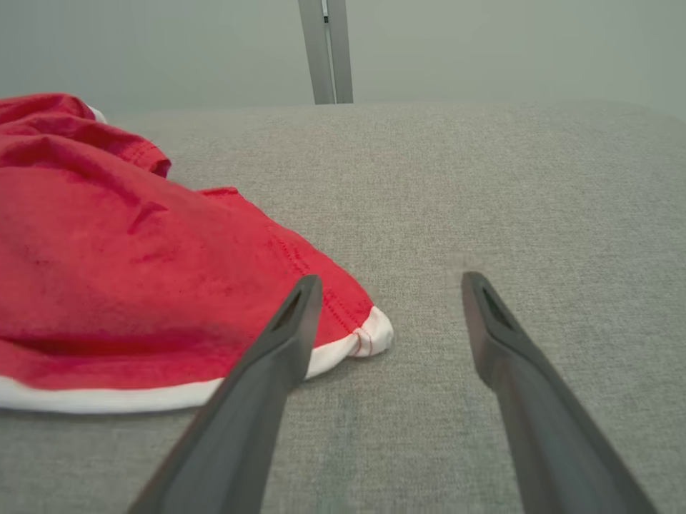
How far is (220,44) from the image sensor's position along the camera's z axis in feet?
2.041

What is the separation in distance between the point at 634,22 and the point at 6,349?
835mm

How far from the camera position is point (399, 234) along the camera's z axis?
20.4 centimetres

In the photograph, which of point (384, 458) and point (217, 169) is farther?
point (217, 169)

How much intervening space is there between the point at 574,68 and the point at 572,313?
632 mm

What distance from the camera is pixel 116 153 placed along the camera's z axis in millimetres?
229

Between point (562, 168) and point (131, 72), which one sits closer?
point (562, 168)

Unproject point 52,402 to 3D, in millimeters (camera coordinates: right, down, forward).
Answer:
(-111, 56, 142)

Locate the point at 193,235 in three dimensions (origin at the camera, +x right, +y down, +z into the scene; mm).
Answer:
(-64, -9, 159)

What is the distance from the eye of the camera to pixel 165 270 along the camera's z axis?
155 mm

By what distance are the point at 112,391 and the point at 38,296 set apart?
5.0cm

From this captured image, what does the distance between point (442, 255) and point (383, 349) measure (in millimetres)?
67

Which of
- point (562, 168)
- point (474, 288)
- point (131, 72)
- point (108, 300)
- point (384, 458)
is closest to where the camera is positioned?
point (474, 288)

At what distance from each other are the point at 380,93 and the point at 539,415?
678 mm

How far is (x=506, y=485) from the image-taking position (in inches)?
4.52

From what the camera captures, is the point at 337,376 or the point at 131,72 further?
the point at 131,72

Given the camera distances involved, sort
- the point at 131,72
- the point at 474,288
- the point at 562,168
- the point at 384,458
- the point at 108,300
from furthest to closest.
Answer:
the point at 131,72 → the point at 562,168 → the point at 108,300 → the point at 384,458 → the point at 474,288

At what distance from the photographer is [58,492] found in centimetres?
13.2

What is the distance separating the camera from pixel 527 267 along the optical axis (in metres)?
0.178

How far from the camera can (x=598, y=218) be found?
0.201 meters

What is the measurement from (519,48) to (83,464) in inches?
28.86

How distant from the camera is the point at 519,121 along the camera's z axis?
0.311 metres

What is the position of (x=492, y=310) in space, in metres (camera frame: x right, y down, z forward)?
(0.040, 0.014, 0.090)
